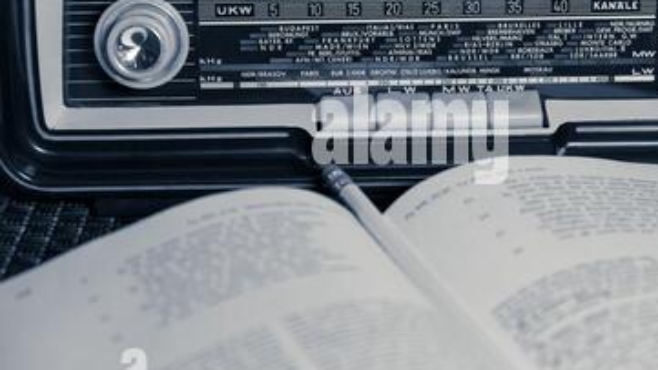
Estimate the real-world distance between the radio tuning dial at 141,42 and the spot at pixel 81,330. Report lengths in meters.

That's roughly 0.180 m.

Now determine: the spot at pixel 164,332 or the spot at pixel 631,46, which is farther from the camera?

the spot at pixel 631,46

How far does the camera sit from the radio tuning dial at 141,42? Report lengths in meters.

About 0.864 m.

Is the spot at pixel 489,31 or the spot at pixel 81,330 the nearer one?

The spot at pixel 81,330 is in front.

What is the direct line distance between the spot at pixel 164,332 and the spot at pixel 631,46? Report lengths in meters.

I get 0.279 m.

